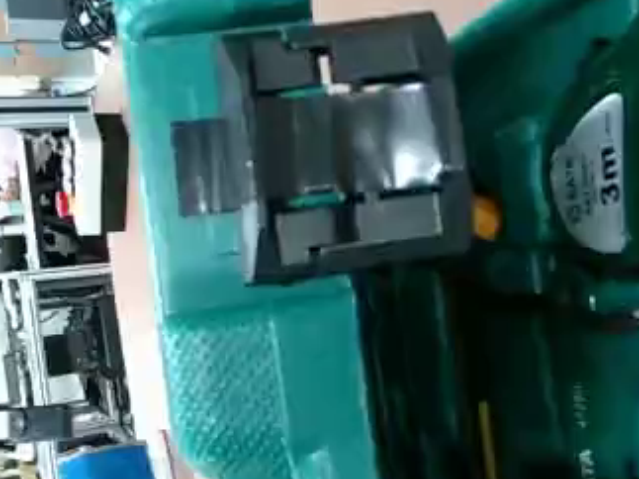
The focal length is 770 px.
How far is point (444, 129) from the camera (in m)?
0.14
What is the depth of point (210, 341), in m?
0.14
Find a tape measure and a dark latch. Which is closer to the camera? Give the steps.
Tape measure: at (616, 191), depth: about 20.9 cm
Dark latch: at (345, 145), depth: about 13.2 cm
Depths: 13.2 < 20.9
Answer: dark latch
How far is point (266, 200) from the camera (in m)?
0.13
